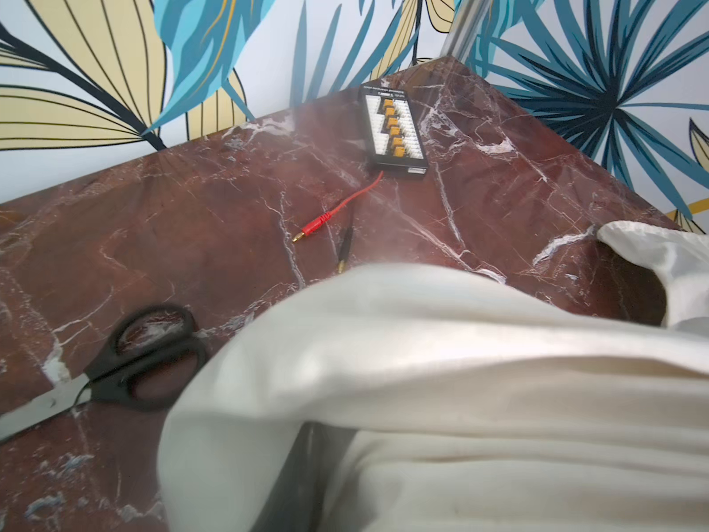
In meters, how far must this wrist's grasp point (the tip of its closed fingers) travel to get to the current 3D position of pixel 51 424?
0.210

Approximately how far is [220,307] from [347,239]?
131mm

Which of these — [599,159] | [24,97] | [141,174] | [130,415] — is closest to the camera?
[130,415]

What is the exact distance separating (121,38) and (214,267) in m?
0.190

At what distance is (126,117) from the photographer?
0.272 metres

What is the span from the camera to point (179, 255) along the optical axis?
9.92 inches

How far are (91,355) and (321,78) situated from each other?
15.51 inches

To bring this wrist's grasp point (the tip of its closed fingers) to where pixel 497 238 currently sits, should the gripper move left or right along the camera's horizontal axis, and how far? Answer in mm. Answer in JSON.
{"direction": "right", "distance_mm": 166}

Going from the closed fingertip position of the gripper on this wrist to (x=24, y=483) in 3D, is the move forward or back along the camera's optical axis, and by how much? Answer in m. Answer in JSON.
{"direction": "forward", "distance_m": 0.069}

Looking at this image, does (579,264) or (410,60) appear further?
(410,60)

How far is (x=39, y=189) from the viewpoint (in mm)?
259

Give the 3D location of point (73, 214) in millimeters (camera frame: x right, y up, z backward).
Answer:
(-247, 43, -249)

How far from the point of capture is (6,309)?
0.203m

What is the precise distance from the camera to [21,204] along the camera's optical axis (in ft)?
0.796

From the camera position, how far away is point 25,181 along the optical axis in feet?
0.816

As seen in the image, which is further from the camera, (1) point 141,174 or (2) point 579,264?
(2) point 579,264

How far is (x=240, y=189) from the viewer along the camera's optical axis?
30.1 cm

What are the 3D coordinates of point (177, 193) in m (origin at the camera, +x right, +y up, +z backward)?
(-0.173, 0.066, -0.282)

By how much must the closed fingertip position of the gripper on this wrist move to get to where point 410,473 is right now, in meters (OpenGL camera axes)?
(0.024, -0.018, -0.010)

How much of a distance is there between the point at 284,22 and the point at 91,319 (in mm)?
330

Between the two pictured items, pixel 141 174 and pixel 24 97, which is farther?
pixel 141 174

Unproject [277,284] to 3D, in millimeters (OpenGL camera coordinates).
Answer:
(-69, -15, -260)

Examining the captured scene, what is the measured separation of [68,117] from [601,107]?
68.3cm

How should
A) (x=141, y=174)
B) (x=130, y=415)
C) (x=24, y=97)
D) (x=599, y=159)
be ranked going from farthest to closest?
(x=599, y=159) > (x=141, y=174) > (x=24, y=97) > (x=130, y=415)

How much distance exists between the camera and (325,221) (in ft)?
0.967

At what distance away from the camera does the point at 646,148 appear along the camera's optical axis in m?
0.471

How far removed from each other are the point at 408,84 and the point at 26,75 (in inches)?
17.18
